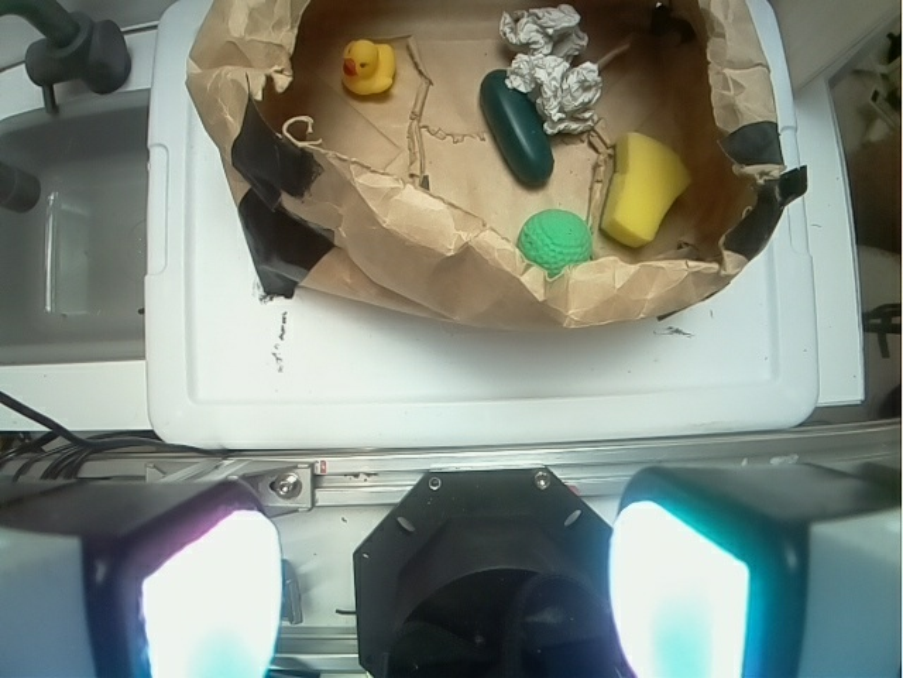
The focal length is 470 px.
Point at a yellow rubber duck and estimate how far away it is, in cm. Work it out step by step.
Pixel: (368, 69)
Endpoints: (368, 41), (368, 93)
Size in pixels = 93 - 41 = 52 px
Real size ≈ 2.8 cm
Depth = focal length × real size / size in pixels = 470 × 2.8 / 52 = 25.3 cm
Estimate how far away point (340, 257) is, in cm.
22.0
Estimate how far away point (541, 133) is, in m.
0.260
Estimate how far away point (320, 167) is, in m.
0.158
